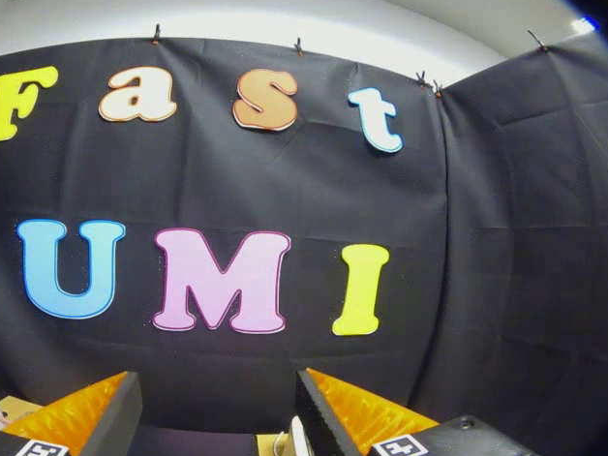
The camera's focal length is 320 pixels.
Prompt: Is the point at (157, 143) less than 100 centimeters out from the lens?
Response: yes

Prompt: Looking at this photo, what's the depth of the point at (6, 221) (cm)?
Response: 63.6 centimeters

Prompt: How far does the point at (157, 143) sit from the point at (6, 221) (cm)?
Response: 55.4 centimeters

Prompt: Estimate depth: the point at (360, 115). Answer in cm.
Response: 105.8 centimeters

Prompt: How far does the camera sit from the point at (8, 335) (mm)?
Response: 581 millimeters

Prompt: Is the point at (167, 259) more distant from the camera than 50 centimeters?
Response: yes

